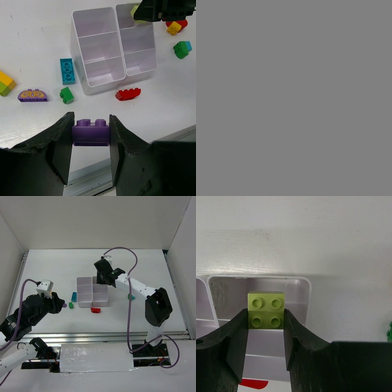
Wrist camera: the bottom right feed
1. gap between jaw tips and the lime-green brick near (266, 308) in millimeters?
12
